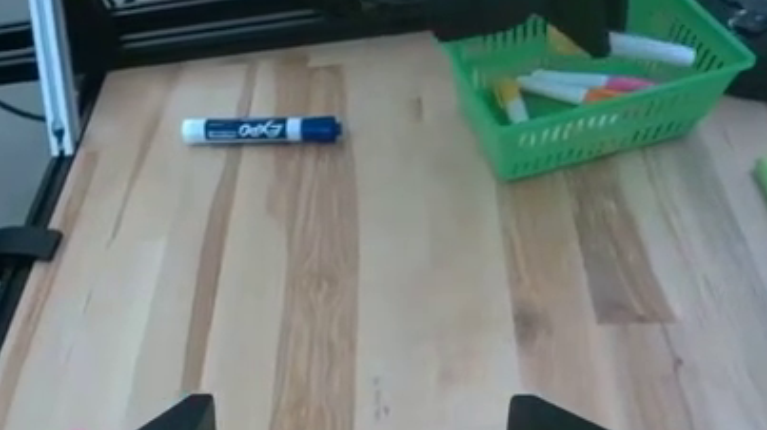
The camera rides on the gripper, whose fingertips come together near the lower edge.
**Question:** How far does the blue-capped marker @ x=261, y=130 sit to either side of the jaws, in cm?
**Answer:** Left: 4.1 centimetres

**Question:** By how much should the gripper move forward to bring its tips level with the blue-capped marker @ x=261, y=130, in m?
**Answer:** Approx. 0.369 metres

